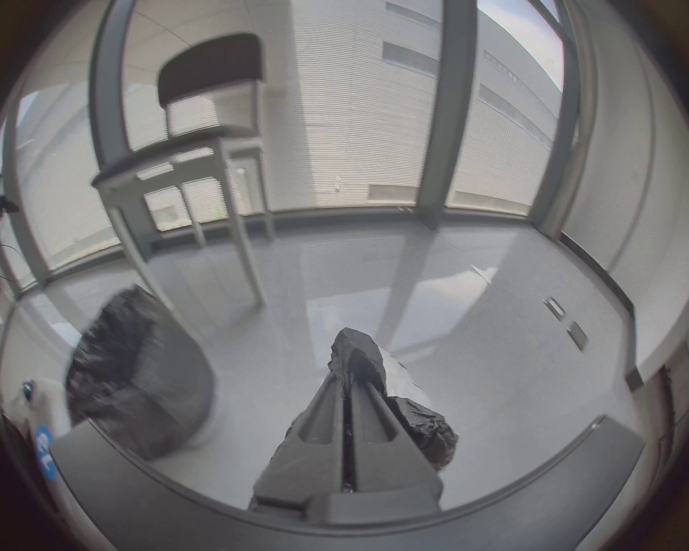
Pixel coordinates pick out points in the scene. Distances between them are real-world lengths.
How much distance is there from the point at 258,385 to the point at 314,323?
201mm

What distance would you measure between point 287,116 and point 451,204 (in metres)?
1.032

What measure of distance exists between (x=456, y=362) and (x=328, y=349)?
311mm

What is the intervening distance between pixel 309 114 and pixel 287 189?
0.343 m

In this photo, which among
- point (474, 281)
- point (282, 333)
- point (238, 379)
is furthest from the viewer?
point (474, 281)

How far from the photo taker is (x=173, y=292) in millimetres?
505

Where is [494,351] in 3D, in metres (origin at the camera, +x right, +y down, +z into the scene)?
(0.405, 0.203, 0.395)

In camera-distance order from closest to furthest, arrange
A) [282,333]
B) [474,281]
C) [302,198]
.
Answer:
[282,333] < [474,281] < [302,198]

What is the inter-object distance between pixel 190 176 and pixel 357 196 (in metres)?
0.766

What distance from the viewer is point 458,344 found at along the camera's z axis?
0.422 meters

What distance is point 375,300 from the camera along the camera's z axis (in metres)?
0.538

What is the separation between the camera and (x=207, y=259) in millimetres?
644

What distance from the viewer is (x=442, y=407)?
0.305 meters

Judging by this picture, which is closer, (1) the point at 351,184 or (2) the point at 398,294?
(2) the point at 398,294

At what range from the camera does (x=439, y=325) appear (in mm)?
468

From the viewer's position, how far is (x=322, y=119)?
25.16 inches

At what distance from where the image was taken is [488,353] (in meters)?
0.392

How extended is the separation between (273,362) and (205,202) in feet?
2.483

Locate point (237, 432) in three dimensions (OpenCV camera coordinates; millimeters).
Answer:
(-206, 302, 262)

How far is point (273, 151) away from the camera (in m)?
0.671

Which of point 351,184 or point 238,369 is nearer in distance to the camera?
point 238,369

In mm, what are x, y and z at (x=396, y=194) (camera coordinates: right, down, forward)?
(288, -439, 946)

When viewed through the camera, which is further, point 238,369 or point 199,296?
point 199,296
